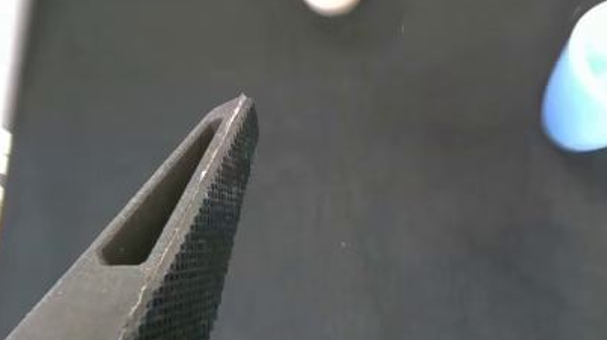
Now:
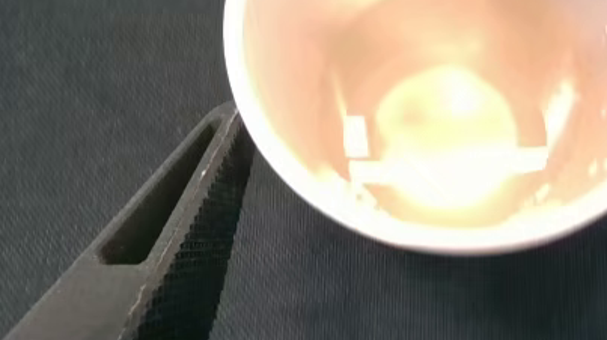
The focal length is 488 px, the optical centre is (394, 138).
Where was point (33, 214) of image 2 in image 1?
[140, 11]
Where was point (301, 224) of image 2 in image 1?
[267, 14]
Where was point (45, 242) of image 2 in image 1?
[147, 22]
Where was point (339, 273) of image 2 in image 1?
[283, 31]
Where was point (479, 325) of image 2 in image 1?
[343, 49]
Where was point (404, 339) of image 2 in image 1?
[311, 55]
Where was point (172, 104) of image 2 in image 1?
out of view
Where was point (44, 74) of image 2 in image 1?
out of view
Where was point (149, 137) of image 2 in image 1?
out of view
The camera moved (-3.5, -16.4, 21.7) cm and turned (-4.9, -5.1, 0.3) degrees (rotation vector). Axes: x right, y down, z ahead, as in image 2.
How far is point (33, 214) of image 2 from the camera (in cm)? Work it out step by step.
Match in image 1: (140, 11)
Lens distortion: small
Without the rotation = (140, 11) rotated by (4.9, 5.1, -0.3) degrees = (187, -27)
Shift in y = -27 - 214 = -241 px
Pixels from centre = -27 - 138 = -165 px
Depth = (focal length * move down - pixels from centre * move ahead) / shift = (488 * (-16.4) - (-165) * 21.7) / (-241) = (-8003.2 - (-3580.5)) / (-241) = -4422.7 / (-241) = 18.4 cm
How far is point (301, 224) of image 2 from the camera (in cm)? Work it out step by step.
Match in image 1: (267, 14)
Lens distortion: small
Without the rotation = (267, 14) rotated by (4.9, 5.1, -0.3) degrees = (309, -28)
Shift in y = -28 - 224 = -252 px
Pixels from centre = -28 - 138 = -166 px
Depth = (focal length * move down - pixels from centre * move ahead) / shift = (488 * (-16.4) - (-166) * 21.7) / (-252) = (-8003.2 - (-3602.2)) / (-252) = -4401 / (-252) = 17.5 cm
